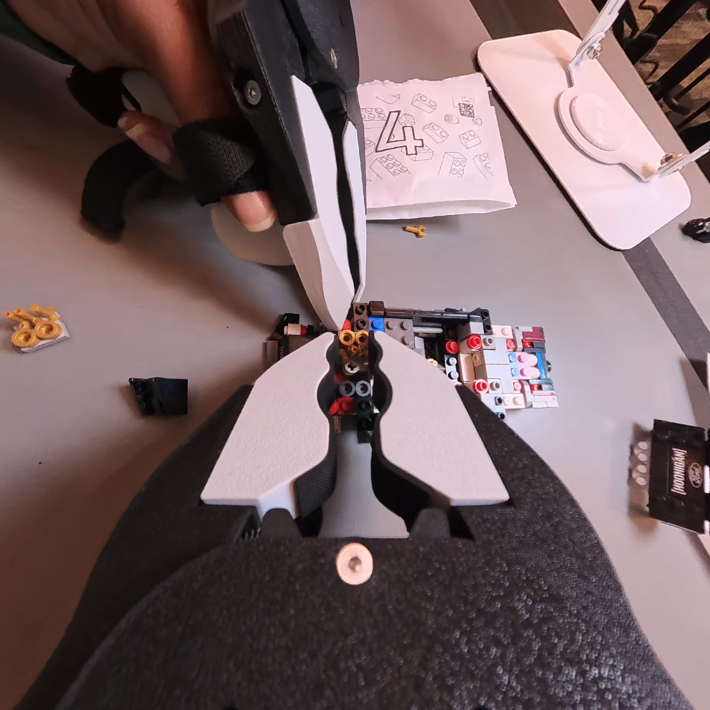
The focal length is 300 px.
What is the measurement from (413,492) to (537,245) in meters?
0.240

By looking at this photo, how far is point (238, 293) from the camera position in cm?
16.1

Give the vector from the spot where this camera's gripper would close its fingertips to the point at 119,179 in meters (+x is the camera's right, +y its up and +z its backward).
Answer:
(-0.121, 0.082, -0.009)

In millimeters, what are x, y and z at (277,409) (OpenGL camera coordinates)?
(-22, -16, -86)

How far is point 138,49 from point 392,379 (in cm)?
12.8

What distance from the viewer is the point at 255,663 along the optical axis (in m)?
0.040

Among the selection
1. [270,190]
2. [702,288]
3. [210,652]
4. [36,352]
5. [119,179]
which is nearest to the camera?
[210,652]

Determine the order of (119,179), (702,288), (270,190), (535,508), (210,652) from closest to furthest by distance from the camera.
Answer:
(210,652) → (535,508) → (270,190) → (119,179) → (702,288)

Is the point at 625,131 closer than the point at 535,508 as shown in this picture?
No

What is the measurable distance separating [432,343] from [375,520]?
9.9cm

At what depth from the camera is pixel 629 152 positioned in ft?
0.929

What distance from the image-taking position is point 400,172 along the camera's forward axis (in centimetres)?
19.2

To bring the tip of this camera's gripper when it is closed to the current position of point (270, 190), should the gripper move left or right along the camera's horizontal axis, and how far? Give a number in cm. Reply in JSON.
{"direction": "left", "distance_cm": 3.0}

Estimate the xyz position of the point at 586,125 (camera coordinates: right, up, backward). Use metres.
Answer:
(0.209, 0.207, -0.269)

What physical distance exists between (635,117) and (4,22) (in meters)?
0.476

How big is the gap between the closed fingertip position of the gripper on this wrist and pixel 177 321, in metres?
0.090

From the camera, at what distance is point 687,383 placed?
0.784ft

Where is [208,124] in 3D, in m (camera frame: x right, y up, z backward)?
(-0.046, 0.072, -0.093)

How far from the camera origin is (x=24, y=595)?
0.112 m

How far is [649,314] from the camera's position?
247mm

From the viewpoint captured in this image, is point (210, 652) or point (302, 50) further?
point (302, 50)

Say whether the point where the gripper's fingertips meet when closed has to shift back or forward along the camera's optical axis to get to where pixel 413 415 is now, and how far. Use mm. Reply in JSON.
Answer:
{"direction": "back", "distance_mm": 60}

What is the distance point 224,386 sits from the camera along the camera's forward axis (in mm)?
148

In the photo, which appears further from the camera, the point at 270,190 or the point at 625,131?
the point at 625,131

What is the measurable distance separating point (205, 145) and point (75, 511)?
0.487ft

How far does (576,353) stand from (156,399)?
262 mm

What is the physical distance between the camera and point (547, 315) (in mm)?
217
